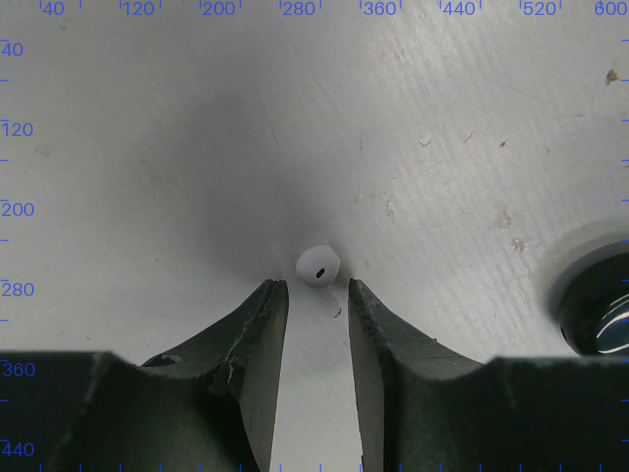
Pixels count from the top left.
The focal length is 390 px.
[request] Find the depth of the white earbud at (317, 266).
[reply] 0.150 meters.
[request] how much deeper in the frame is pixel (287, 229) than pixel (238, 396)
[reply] 0.077 meters.
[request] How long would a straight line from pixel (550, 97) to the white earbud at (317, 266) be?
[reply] 0.096 meters.
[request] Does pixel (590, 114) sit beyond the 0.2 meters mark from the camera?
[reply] No.
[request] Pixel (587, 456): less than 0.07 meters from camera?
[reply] Yes.
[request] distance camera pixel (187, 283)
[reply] 0.155 meters.
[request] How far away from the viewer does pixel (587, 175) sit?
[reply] 0.132 meters.
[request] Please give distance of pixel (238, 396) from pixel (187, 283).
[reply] 0.097 meters.
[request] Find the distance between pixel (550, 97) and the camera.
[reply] 0.120 meters.
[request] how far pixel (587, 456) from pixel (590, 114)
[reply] 0.130 meters.
